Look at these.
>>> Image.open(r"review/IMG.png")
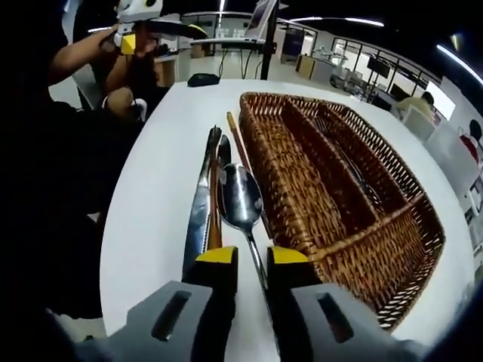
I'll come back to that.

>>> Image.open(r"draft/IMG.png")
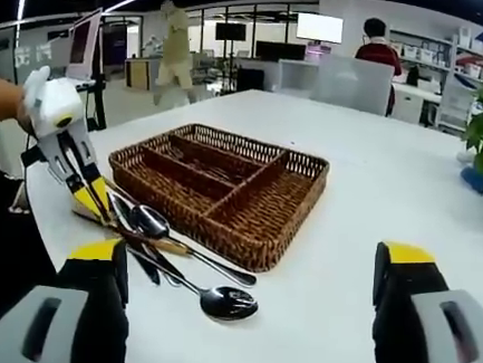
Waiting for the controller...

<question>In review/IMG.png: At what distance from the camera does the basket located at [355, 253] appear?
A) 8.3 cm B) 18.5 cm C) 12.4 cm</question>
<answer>C</answer>
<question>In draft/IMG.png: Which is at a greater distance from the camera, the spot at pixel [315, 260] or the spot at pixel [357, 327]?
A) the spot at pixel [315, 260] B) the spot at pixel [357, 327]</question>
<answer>A</answer>
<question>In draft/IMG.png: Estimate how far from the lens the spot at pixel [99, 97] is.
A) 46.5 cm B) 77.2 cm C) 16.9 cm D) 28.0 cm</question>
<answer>B</answer>
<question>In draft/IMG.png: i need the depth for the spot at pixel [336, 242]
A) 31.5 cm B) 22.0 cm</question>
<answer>A</answer>
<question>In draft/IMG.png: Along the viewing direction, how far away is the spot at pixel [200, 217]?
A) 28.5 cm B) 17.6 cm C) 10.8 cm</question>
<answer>A</answer>
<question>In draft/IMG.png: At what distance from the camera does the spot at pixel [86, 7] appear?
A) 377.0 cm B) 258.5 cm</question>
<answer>A</answer>
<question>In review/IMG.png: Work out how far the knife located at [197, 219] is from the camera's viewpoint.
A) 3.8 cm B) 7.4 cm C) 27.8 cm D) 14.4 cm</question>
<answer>D</answer>
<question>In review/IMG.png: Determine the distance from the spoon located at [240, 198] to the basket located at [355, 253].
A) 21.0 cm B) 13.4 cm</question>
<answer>B</answer>
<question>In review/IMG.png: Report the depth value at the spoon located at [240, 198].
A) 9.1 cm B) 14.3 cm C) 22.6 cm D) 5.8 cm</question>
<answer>B</answer>
